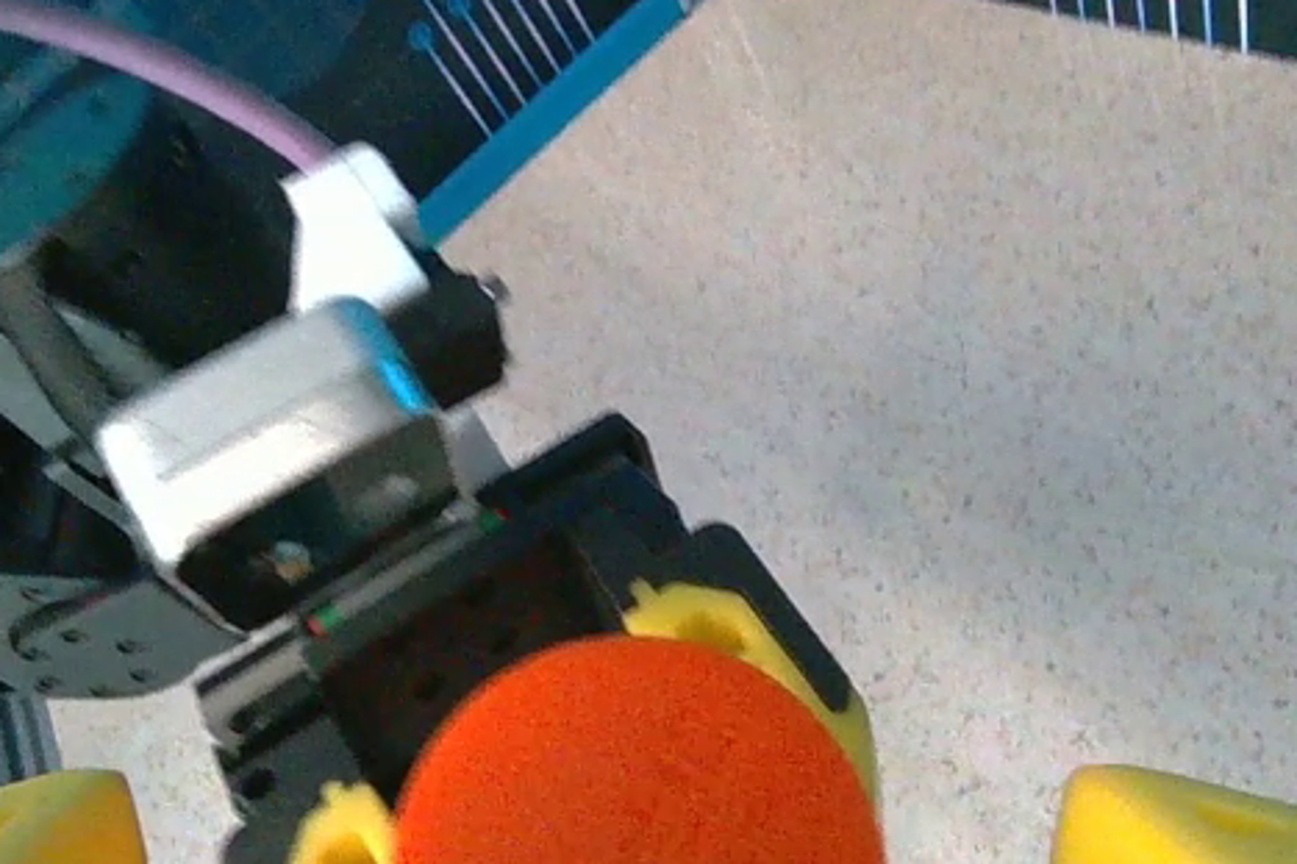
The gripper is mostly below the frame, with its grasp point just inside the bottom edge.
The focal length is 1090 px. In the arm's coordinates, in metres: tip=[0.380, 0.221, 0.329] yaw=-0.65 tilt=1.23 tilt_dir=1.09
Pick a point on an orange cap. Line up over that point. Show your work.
Orange cap: at (640, 851)
Spot straight below the gripper: (640, 859)
Offset right in the image ≈ -0.001 m
Offset up in the image ≈ 0.001 m
Image right, in the arm's axes = (cos(yaw), sin(yaw)) = (cos(-0.65), sin(-0.65)) = (0.796, -0.605)
Image up, in the arm's axes = (-sin(yaw), cos(yaw)) = (0.605, 0.796)
Move = offset right × image right + offset up × image up = -0.001 × (0.796, -0.605) + 0.001 × (0.605, 0.796) = (0.000, 0.001) m
New position = tip + move = (0.380, 0.221) + (0.000, 0.001) = (0.380, 0.222) m
Distance to move = √(0.000² + 0.001²) = 0.001 m
Lined up to begin with (within 0.02 m)? 0.001 < 0.02, so yes
